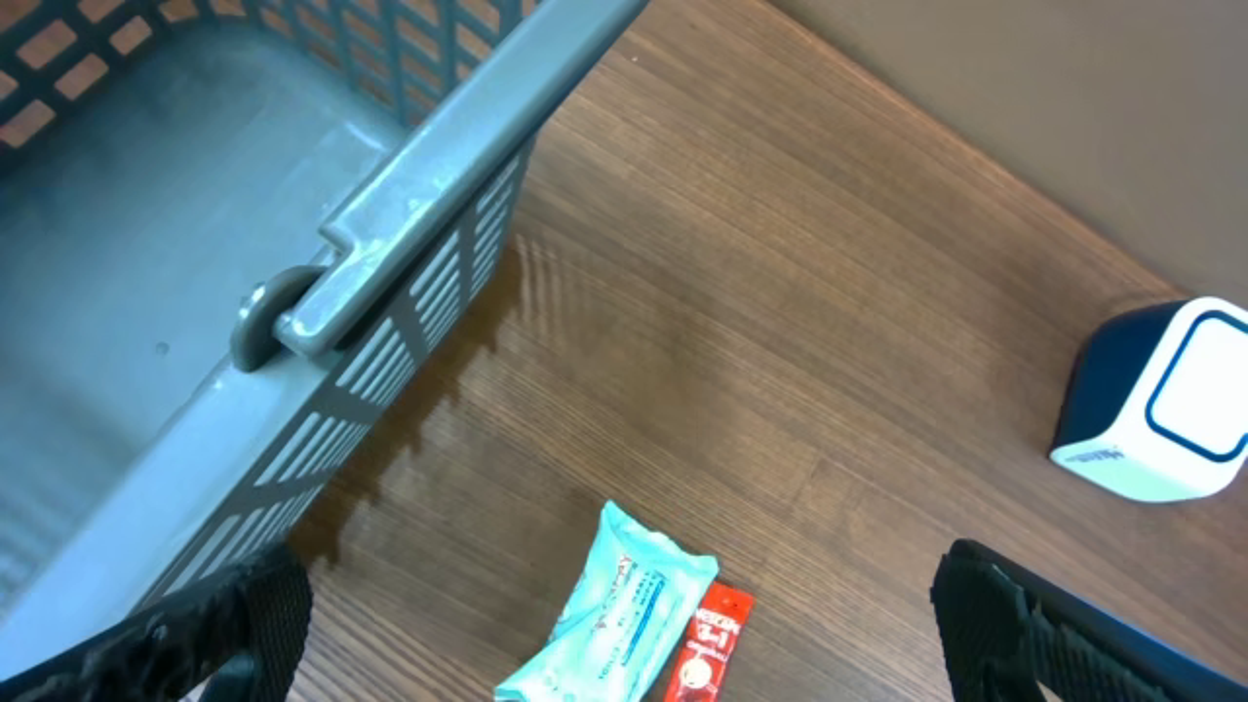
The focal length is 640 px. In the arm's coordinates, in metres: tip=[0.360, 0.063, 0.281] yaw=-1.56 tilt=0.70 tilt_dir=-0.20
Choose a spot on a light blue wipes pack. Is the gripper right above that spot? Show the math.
Light blue wipes pack: pixel (644, 584)
Spot straight below the gripper: (535, 518)
Offset right in the picture: about 0.064 m
Offset up in the picture: about -0.036 m
Picture right, in the arm's axes = (cos(yaw), sin(yaw)) = (cos(-1.56), sin(-1.56)) = (0.011, -1.000)
Picture up, in the arm's axes = (-sin(yaw), cos(yaw)) = (1.000, 0.011)
Move = offset right * picture right + offset up * picture up = 0.064 * (0.011, -1.000) + (-0.036) * (1.000, 0.011) = (-0.035, -0.064) m
Target = tip + move = (0.360, 0.063) + (-0.035, -0.064) = (0.325, -0.001) m
Length of the move = sqrt((-0.035)^2 + (-0.064)^2) = 0.073 m
Lined up (within 0.02 m)? 0.073 >= 0.02, so no
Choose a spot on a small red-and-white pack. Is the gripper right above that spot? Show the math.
Small red-and-white pack: pixel (722, 615)
Spot straight below the gripper: (535, 518)
Offset right in the picture: about 0.113 m
Offset up in the picture: about -0.056 m
Picture right, in the arm's axes = (cos(yaw), sin(yaw)) = (cos(-1.56), sin(-1.56)) = (0.011, -1.000)
Picture up, in the arm's axes = (-sin(yaw), cos(yaw)) = (1.000, 0.011)
Move = offset right * picture right + offset up * picture up = 0.113 * (0.011, -1.000) + (-0.056) * (1.000, 0.011) = (-0.055, -0.114) m
Target = tip + move = (0.360, 0.063) + (-0.055, -0.114) = (0.305, -0.051) m
Length of the move = sqrt((-0.055)^2 + (-0.114)^2) = 0.127 m
Lined up (within 0.02 m)? 0.127 >= 0.02, so no
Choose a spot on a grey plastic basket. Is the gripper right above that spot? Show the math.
Grey plastic basket: pixel (215, 168)
Spot straight below the gripper: (535, 518)
Offset right in the picture: about -0.193 m
Offset up in the picture: about 0.195 m
Picture right, in the arm's axes = (cos(yaw), sin(yaw)) = (cos(-1.56), sin(-1.56)) = (0.011, -1.000)
Picture up, in the arm's axes = (-sin(yaw), cos(yaw)) = (1.000, 0.011)
Move = offset right * picture right + offset up * picture up = -0.193 * (0.011, -1.000) + 0.195 * (1.000, 0.011) = (0.193, 0.195) m
Target = tip + move = (0.360, 0.063) + (0.193, 0.195) = (0.553, 0.258) m
Length of the move = sqrt(0.193^2 + 0.195^2) = 0.274 m
Lined up (within 0.02 m)? 0.274 >= 0.02, so no
